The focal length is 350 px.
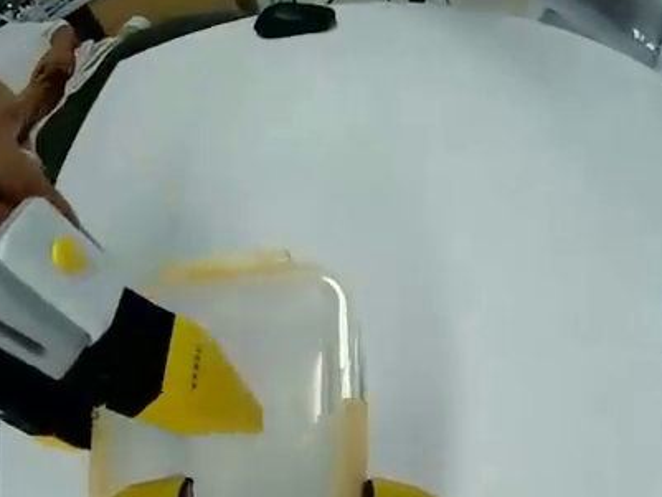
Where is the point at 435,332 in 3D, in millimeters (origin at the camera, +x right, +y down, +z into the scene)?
(63, 47, 195)

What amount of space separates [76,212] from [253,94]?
21.0 centimetres

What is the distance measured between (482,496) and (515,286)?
0.130 metres

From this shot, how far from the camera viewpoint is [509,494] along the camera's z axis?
0.145 metres

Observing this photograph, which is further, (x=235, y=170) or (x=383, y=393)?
(x=235, y=170)

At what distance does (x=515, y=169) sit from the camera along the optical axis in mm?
250

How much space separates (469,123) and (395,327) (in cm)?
19.6

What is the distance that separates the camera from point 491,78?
1.020ft

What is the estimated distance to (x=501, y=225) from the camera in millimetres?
227

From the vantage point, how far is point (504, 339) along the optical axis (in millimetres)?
190

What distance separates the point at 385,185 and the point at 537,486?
22.4 centimetres

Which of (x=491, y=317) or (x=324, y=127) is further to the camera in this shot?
(x=324, y=127)

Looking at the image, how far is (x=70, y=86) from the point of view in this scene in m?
0.571

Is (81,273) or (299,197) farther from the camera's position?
(299,197)

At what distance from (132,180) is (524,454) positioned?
37.1 cm

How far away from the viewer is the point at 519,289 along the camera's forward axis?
20.4cm

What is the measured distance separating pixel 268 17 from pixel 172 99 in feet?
0.539

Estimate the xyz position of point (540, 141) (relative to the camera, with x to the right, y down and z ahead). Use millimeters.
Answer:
(194, -105, 266)

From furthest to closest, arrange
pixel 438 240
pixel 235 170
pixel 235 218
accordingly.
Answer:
pixel 235 170
pixel 235 218
pixel 438 240

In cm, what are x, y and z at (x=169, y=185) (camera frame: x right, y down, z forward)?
(-13.4, -5.8, 27.0)

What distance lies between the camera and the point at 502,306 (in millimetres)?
200

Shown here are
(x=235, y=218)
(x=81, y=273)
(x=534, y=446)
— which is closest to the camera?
(x=81, y=273)

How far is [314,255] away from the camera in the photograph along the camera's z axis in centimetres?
22.4
